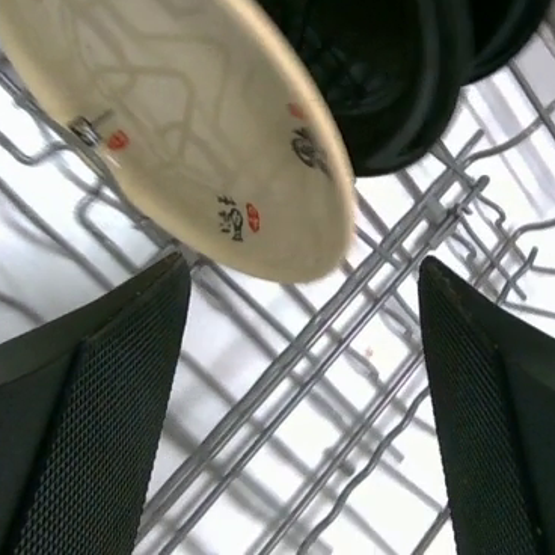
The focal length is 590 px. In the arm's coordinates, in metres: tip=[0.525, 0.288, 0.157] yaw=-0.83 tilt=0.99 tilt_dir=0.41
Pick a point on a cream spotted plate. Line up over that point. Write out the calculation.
Cream spotted plate: at (131, 35)
Going straight down, the gripper lands at: (198, 245)
Gap right in the image ≈ -0.036 m
Gap up in the image ≈ 0.068 m
Image right, in the arm's axes = (cos(yaw), sin(yaw)) = (cos(-0.83), sin(-0.83)) = (0.675, -0.738)
Image up, in the arm's axes = (-sin(yaw), cos(yaw)) = (0.738, 0.675)
Move = gap right × image right + gap up × image up = -0.036 × (0.675, -0.738) + 0.068 × (0.738, 0.675) = (0.026, 0.072) m
Target = tip + move = (0.525, 0.288) + (0.026, 0.072) = (0.551, 0.360) m
Distance to move = √(0.026² + 0.072²) = 0.077 m
Already lined up (within 0.02 m)? 0.077 ≥ 0.02, so no
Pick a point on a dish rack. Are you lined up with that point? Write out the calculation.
Dish rack: at (299, 448)
Going straight down, the gripper lands at: (198, 245)
Gap right in the image ≈ 0.060 m
Gap up in the image ≈ -0.105 m
Image right, in the arm's axes = (cos(yaw), sin(yaw)) = (cos(-0.83), sin(-0.83)) = (0.675, -0.738)
Image up, in the arm's axes = (-sin(yaw), cos(yaw)) = (0.738, 0.675)
Move = gap right × image right + gap up × image up = 0.060 × (0.675, -0.738) + (-0.105) × (0.738, 0.675) = (-0.037, -0.115) m
Target = tip + move = (0.525, 0.288) + (-0.037, -0.115) = (0.488, 0.173) m
Distance to move = √((-0.037)² + (-0.115)²) = 0.121 m
Lined up (within 0.02 m)? 0.121 ≥ 0.02, so no
